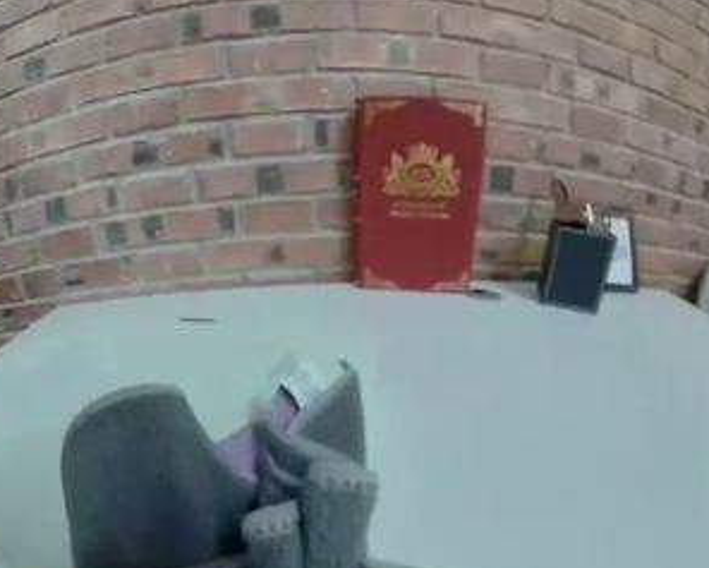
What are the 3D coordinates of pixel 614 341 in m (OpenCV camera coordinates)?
(0.351, 0.060, 0.436)

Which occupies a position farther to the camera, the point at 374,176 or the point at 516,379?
the point at 374,176

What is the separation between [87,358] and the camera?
0.37 metres

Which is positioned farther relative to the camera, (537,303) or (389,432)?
(537,303)

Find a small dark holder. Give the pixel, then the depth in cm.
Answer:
(583, 264), 50.0 cm

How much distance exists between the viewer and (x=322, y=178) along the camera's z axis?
569 millimetres

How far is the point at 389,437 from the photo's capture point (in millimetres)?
265

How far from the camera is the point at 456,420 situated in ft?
0.94

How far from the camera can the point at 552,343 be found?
1.387ft

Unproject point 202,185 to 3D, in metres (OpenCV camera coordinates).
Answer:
(-0.231, -0.160, 0.542)

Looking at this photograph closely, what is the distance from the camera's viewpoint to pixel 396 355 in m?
0.38

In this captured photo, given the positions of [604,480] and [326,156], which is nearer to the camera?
[604,480]

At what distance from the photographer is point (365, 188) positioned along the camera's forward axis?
537 millimetres

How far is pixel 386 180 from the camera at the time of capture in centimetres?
53.1

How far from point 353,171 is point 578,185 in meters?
0.42

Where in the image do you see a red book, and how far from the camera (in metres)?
(417, 192), 0.531 metres

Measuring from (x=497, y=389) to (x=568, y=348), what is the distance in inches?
6.13

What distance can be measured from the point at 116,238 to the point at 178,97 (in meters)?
0.25

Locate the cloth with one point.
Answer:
(271,468)

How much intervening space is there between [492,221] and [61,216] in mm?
733
